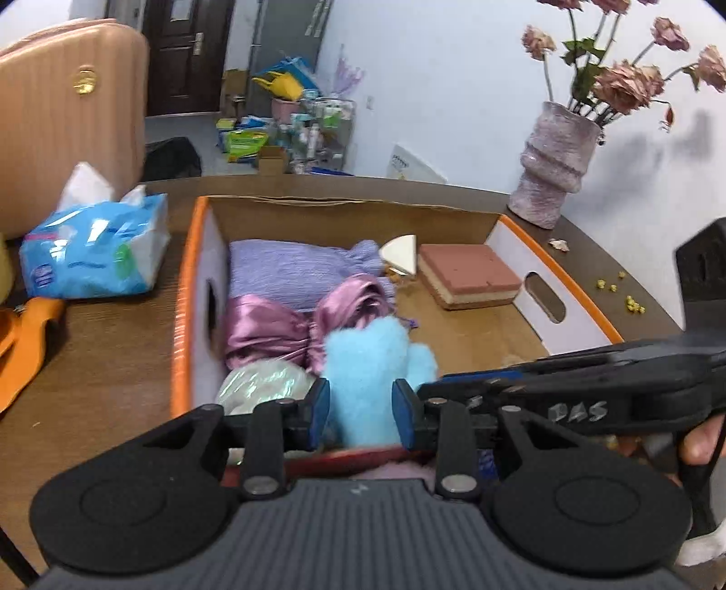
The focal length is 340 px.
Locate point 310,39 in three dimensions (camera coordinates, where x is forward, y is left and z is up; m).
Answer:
(2.125, 0.421, 2.146)

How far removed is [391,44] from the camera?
4.385 ft

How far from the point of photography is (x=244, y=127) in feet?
7.722

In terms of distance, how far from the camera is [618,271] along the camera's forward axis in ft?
1.813

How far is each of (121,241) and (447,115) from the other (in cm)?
121.5

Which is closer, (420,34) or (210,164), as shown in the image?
(420,34)

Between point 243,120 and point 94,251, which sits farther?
point 243,120

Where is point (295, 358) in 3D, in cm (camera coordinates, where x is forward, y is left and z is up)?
(20.3, 4.0, -3.4)

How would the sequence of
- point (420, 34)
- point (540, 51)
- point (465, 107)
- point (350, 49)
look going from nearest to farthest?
point (540, 51), point (465, 107), point (420, 34), point (350, 49)

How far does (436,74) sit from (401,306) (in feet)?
4.065

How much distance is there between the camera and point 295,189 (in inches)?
17.85

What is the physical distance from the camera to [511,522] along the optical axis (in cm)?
4.5

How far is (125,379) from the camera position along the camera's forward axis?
191mm

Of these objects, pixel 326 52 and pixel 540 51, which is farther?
pixel 326 52

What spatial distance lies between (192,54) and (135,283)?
14.777 feet

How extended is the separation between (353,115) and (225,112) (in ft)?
8.262

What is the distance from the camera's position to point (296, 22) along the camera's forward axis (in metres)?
1.973

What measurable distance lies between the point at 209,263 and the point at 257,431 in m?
0.175

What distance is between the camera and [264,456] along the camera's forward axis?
69 millimetres

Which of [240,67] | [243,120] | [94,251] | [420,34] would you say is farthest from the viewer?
[240,67]

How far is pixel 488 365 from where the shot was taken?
27.8 cm

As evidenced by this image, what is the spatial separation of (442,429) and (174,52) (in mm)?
4756

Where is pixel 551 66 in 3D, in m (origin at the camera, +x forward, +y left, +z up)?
(0.642, -0.512, 0.639)
